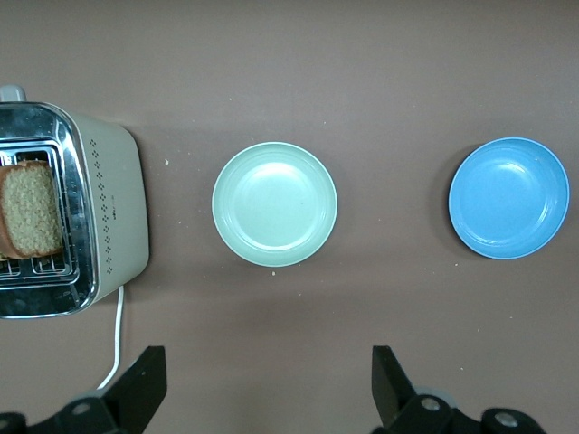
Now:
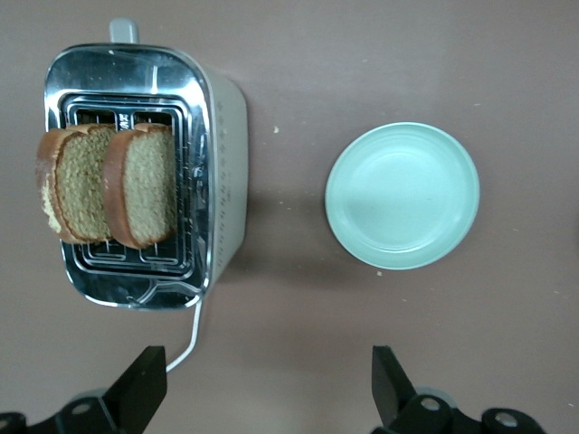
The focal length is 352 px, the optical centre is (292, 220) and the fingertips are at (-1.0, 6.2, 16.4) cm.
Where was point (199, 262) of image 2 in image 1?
[85, 269]
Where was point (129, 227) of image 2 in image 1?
[11, 240]
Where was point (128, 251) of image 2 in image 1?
[21, 267]
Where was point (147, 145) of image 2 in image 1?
[27, 176]
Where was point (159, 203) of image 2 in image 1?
[46, 223]
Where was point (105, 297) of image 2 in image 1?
[5, 311]
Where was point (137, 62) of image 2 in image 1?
[14, 115]
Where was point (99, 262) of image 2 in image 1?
out of view
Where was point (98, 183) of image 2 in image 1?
out of view
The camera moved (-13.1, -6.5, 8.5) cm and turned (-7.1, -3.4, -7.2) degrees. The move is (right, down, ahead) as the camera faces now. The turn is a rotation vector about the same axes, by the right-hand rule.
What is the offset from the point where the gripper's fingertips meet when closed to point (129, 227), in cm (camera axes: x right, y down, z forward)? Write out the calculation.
Match in image 1: (11, 240)
Lens distortion: small
With the camera's turn undone = (11, 240) rotated by (7.1, 3.4, 7.2) degrees = (44, 164)
Parallax in x = 44 − 129 = -85 px
Pixels from centre = 44 − 292 = -248 px
Depth = (focal length × move right − pixels from centre × move ahead) / parallax = (352 × (-13.1) − (-248) × 8.5) / (-85) = (-4611.2 − (-2108)) / (-85) = -2503.2 / (-85) = 29.4 cm
Right of the camera = (x − centre x) × depth / focal length = (129 − 292) × 29.4 / 352 = -13.6 cm
Down from the camera = (y − centre y) × depth / focal length = (227 − 220) × 29.4 / 352 = 0.6 cm
Offset = (right, down, depth) − fingertips = (-13.6, 0.6, 29.4) − (-1.0, 6.2, 16.4) = (-12.6, -5.6, 13.0) cm
Between the fingers? no
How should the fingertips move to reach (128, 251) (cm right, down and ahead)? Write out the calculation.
Match in image 1: (21, 267)
Lens distortion: small
With the camera's turn undone = (21, 267) rotated by (7.1, 3.4, 7.2) degrees = (53, 191)
Parallax in x = 53 − 128 = -75 px
Pixels from centre = 53 − 292 = -239 px
Depth = (focal length × move right − pixels from centre × move ahead) / parallax = (352 × (-13.1) − (-239) × 8.5) / (-75) = (-4611.2 − (-2031.5)) / (-75) = -2579.7 / (-75) = 34.4 cm
Right of the camera ≈ -16.2 cm
Down from the camera ≈ 3.1 cm
Offset = (right, down, depth) − fingertips = (-16.2, 3.1, 34.4) − (-1.0, 6.2, 16.4) = (-15.2, -3.1, 18.0) cm
Between the fingers? no
